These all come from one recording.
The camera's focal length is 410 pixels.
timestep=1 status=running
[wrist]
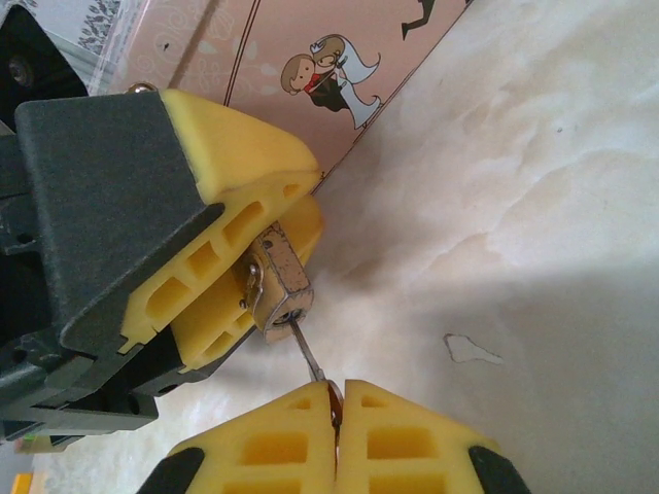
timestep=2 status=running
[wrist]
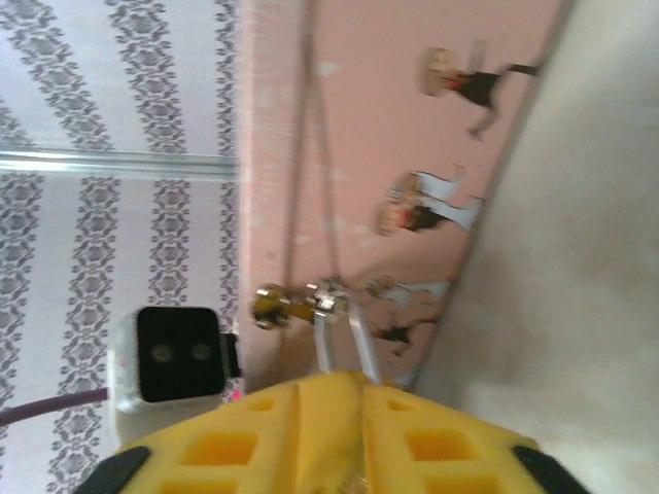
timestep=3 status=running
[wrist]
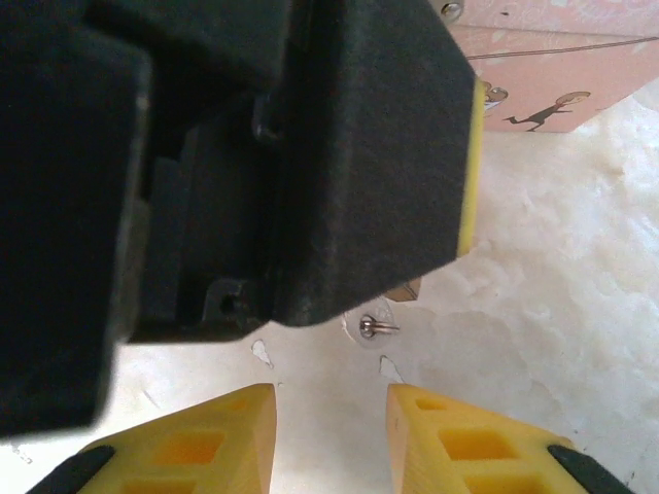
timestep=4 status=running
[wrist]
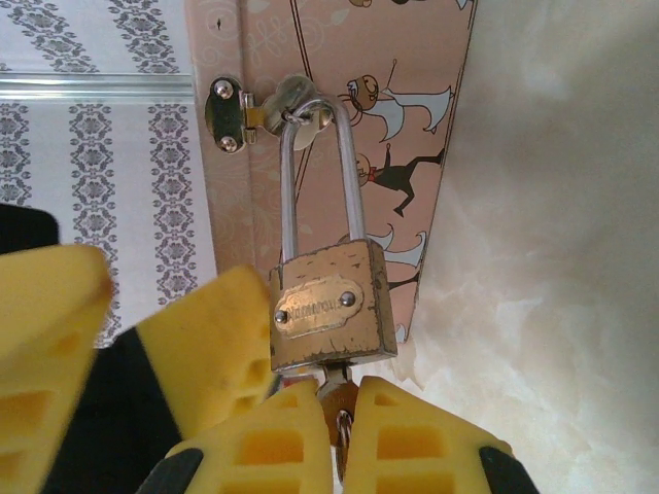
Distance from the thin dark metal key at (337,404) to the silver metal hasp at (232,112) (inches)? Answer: 3.4
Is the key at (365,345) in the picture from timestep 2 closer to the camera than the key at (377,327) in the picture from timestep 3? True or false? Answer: True.
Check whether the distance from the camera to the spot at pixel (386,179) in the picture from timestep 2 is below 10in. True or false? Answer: True.
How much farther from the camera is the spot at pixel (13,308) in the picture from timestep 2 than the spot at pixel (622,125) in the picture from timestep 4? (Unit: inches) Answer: 24.4
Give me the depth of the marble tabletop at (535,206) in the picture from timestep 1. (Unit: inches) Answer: 3.9
